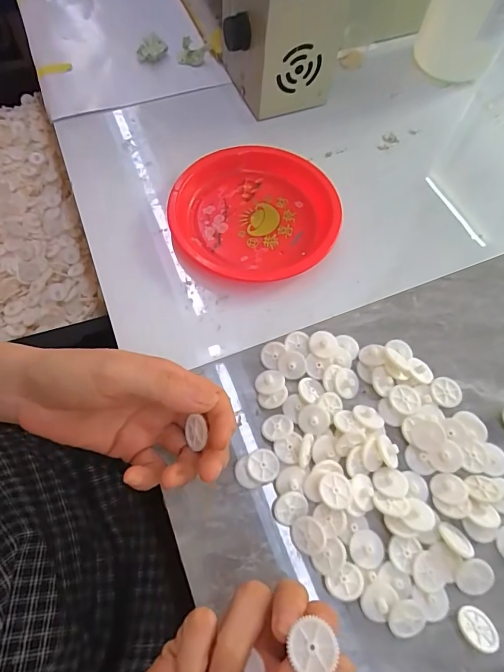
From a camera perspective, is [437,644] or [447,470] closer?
[437,644]

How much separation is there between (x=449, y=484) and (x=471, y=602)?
0.065 meters

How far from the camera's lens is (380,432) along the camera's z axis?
0.296m

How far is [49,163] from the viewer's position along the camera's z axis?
0.565 metres

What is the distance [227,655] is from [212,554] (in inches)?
2.85

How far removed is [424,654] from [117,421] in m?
0.225

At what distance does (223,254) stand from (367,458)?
0.201 m

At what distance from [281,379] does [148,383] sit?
0.383 feet

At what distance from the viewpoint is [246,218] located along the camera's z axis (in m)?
0.377

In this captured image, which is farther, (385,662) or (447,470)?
(447,470)

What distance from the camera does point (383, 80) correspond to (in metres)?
0.473

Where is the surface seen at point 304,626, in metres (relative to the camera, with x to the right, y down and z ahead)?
(0.023, 0.128, 0.193)

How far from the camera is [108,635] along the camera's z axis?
34.7 centimetres

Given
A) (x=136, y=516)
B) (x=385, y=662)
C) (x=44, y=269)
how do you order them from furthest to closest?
(x=44, y=269), (x=136, y=516), (x=385, y=662)

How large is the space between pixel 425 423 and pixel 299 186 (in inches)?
9.29

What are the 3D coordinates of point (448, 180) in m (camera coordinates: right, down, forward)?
(0.198, -0.158, 0.416)

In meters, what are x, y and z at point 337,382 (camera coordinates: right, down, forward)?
(0.062, 0.033, 0.308)

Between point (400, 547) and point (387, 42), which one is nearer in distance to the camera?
point (400, 547)

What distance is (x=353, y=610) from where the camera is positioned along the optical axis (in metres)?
0.261

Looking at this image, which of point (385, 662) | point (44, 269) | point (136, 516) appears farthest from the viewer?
point (44, 269)

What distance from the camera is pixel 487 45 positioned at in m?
0.434

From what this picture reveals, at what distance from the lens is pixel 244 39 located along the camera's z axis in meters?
0.374

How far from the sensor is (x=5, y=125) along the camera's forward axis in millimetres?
602
